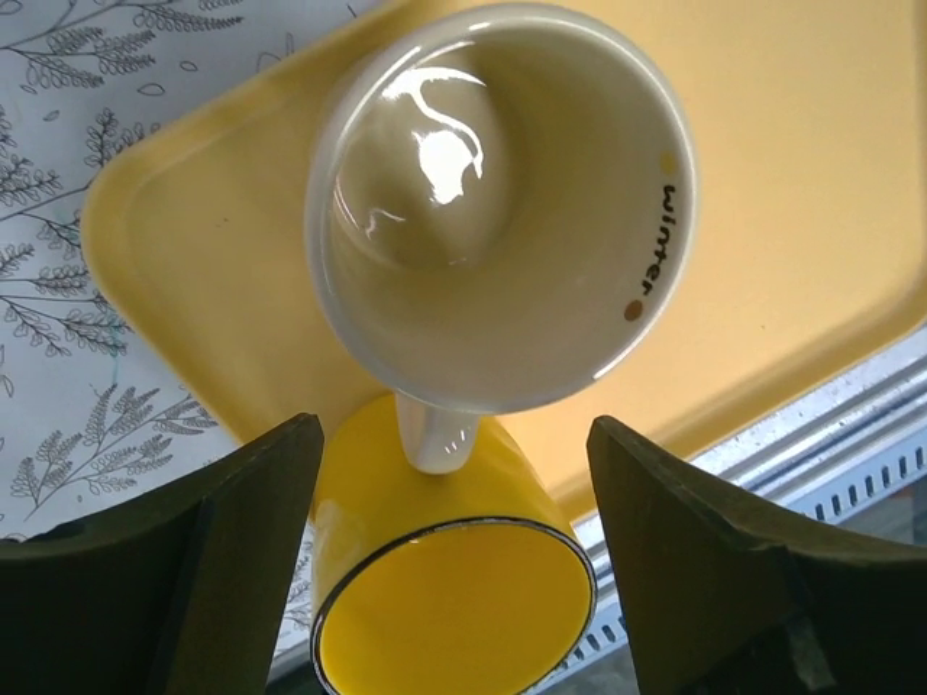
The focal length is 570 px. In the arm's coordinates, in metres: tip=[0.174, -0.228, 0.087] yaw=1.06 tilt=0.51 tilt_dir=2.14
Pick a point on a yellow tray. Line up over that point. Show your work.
Yellow tray: at (813, 217)
Going straight down, the gripper lands at: (452, 425)
Offset right in the picture ≈ 0.175 m
Offset up in the picture ≈ 0.034 m
Picture right, in the arm's axes = (cos(yaw), sin(yaw)) = (cos(1.06), sin(1.06)) = (0.489, 0.872)
Picture up, in the arm's axes = (-sin(yaw), cos(yaw)) = (-0.872, 0.489)
Move = offset right × picture right + offset up × picture up = 0.175 × (0.489, 0.872) + 0.034 × (-0.872, 0.489) = (0.056, 0.169) m
Goal = tip + move = (0.174, -0.228) + (0.056, 0.169) = (0.230, -0.059) m
Distance to move = √(0.056² + 0.169²) = 0.178 m
Lined up to begin with (within 0.02 m)? 0.178 ≥ 0.02, so no
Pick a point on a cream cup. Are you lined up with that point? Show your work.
Cream cup: at (501, 203)
Going straight down, the gripper lands at: (452, 425)
Offset right in the picture ≈ 0.036 m
Offset up in the picture ≈ 0.044 m
Picture right, in the arm's axes = (cos(yaw), sin(yaw)) = (cos(1.06), sin(1.06)) = (0.489, 0.872)
Picture up, in the arm's axes = (-sin(yaw), cos(yaw)) = (-0.872, 0.489)
Move = offset right × picture right + offset up × picture up = 0.036 × (0.489, 0.872) + 0.044 × (-0.872, 0.489) = (-0.021, 0.053) m
Goal = tip + move = (0.174, -0.228) + (-0.021, 0.053) = (0.153, -0.175) m
Distance to move = √((-0.021)² + 0.053²) = 0.057 m
Lined up (within 0.02 m)? 0.057 ≥ 0.02, so no
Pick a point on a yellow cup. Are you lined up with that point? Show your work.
Yellow cup: at (449, 581)
Going straight down, the gripper lands at: (452, 425)
Offset right in the picture ≈ 0.006 m
Offset up in the picture ≈ -0.093 m
Picture right, in the arm's axes = (cos(yaw), sin(yaw)) = (cos(1.06), sin(1.06)) = (0.489, 0.872)
Picture up, in the arm's axes = (-sin(yaw), cos(yaw)) = (-0.872, 0.489)
Move = offset right × picture right + offset up × picture up = 0.006 × (0.489, 0.872) + (-0.093) × (-0.872, 0.489) = (0.084, -0.040) m
Goal = tip + move = (0.174, -0.228) + (0.084, -0.040) = (0.258, -0.268) m
Distance to move = √(0.084² + (-0.040)²) = 0.093 m
Lined up (within 0.02 m)? 0.093 ≥ 0.02, so no
